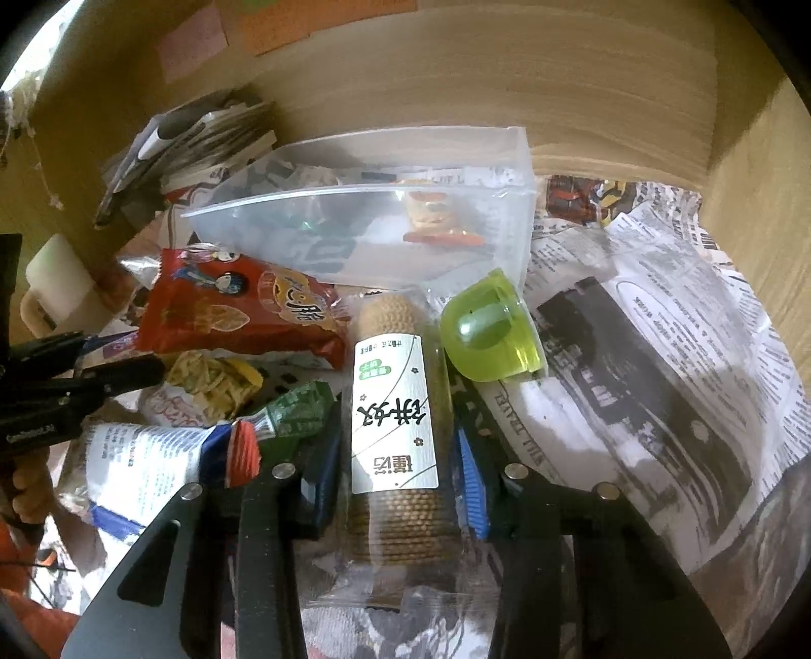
[request] Hey, quick one: is the white label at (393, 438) or the red bag at (209, 298) the smaller object in real life? Return JSON.
[reply] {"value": "white label"}
[request] Right or left? Which way must the red bag at (209, 298) be moved for it to appear horizontally centred in the photo? Return JSON.
[reply] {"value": "right"}
[request] I'm trying to figure out the layout here. Is the red bag at (209, 298) on the left or the right of the green jelly cup in the photo? Return JSON.
[reply] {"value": "left"}
[request] Going by the photo, to move the white label to where the red bag at (209, 298) is, would you go right or left? Return JSON.
[reply] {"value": "left"}
